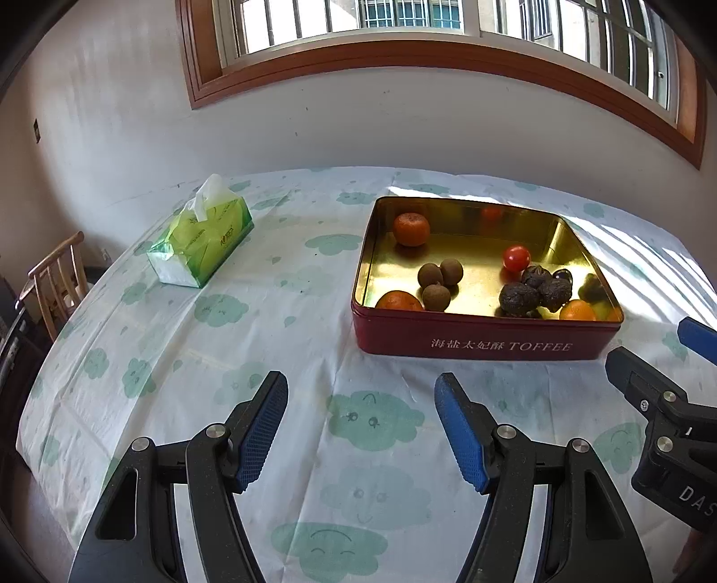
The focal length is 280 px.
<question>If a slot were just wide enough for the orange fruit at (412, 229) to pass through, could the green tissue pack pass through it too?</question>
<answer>No</answer>
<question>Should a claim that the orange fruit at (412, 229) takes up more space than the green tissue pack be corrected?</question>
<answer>Yes</answer>
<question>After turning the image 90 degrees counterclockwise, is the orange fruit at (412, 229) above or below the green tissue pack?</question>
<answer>Above</answer>
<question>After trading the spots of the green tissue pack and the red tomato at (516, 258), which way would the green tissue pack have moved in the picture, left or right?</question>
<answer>Right</answer>
